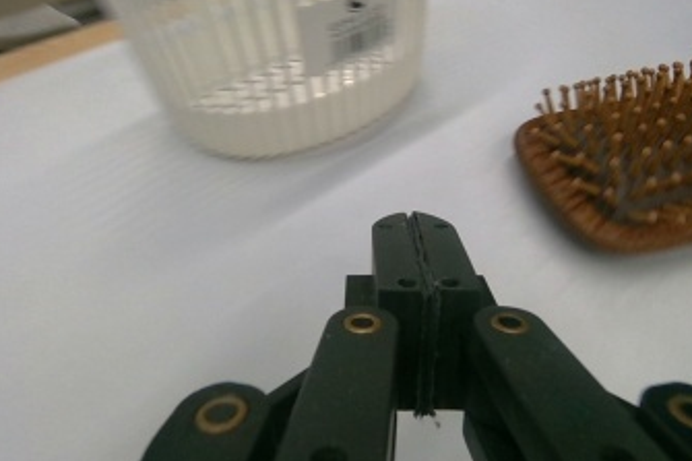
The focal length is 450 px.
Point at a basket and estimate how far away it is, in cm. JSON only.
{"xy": [277, 71], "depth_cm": 18.2}
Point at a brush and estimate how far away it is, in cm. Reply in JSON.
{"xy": [670, 154], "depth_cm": 17.1}
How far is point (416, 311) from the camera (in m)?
0.077
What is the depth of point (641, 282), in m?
0.166
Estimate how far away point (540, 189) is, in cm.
18.5
